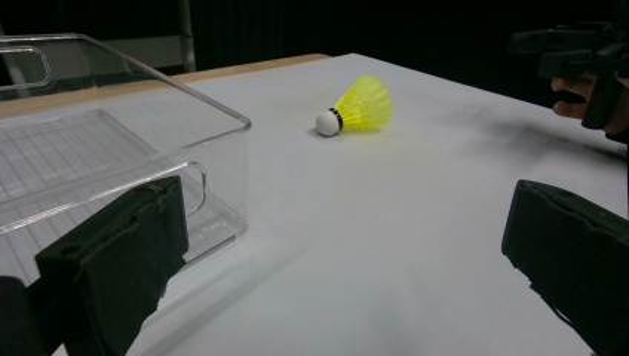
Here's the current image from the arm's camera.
<question>Would the shuttlecock go between two walls 3 cm apart?</question>
<answer>no</answer>
<question>The shuttlecock, length end to end?</question>
<answer>approximately 7.2 cm</answer>
